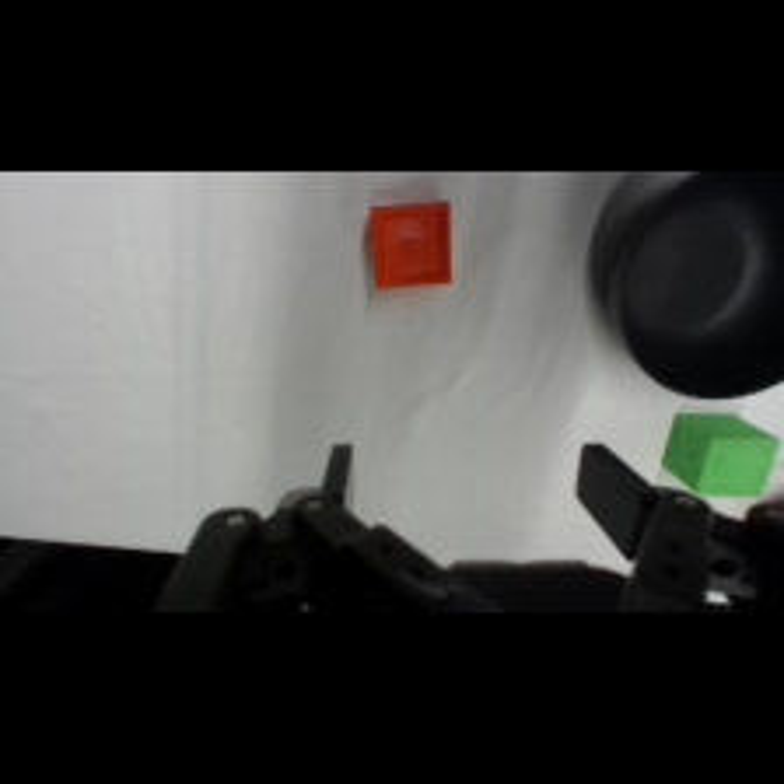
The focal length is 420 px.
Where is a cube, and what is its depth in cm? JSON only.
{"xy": [411, 243], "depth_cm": 29.9}
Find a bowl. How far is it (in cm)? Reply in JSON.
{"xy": [698, 288], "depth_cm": 35.5}
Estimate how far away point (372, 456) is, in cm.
41.4
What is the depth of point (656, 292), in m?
0.355
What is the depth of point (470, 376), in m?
0.385
